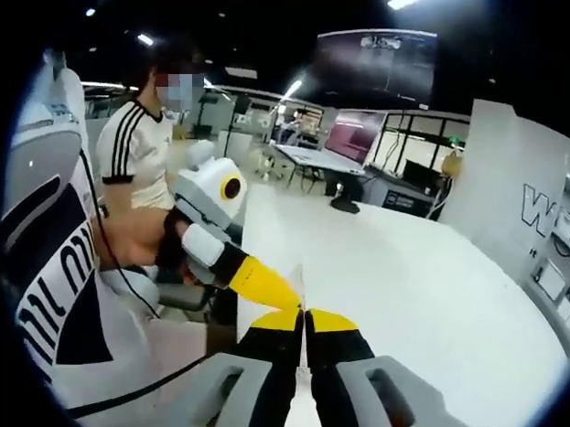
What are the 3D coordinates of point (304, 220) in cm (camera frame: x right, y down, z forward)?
(4.7, 1.8, 47.8)

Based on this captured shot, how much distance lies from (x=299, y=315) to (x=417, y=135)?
15.082ft

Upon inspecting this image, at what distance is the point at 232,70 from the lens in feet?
12.689

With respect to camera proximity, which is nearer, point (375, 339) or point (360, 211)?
point (375, 339)

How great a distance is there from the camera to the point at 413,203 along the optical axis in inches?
84.32

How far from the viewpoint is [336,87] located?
26.61 inches

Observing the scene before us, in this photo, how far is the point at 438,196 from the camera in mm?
2040

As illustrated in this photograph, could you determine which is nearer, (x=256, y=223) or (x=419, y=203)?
(x=256, y=223)

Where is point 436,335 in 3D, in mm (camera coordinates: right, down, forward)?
(234, 189, 186)

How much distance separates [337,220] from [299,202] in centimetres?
13.2

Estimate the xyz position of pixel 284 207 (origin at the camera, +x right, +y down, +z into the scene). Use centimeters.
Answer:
(-0.2, -1.8, 53.5)

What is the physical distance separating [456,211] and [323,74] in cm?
251.6

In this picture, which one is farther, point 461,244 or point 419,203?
point 419,203

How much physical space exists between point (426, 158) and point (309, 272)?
13.435 feet

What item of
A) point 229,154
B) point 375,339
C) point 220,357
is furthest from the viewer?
point 229,154

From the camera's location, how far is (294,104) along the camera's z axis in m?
5.081

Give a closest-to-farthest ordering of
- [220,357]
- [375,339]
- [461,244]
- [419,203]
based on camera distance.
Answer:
[220,357] → [375,339] → [461,244] → [419,203]

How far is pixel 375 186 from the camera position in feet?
7.364

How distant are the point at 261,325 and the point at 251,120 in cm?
594.6

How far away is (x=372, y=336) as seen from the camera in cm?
19.3

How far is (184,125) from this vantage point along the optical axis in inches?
193.49

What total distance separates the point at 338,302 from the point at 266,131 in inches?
228.38

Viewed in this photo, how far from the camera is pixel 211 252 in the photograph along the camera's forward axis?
13.6cm
